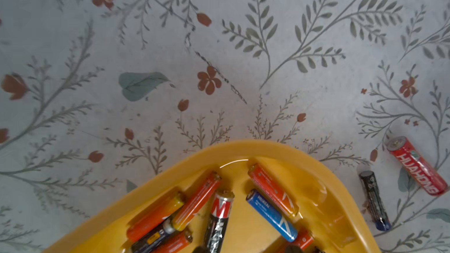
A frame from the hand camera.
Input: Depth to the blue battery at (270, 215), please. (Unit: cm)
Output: 13.8 centimetres
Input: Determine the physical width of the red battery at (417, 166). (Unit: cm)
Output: 1.4 centimetres
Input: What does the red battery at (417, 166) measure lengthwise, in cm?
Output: 5.4 centimetres
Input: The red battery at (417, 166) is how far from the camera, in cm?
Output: 14.3 centimetres
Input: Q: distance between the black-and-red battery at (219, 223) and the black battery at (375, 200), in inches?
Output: 4.5 inches
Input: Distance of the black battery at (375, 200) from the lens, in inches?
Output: 5.7 inches
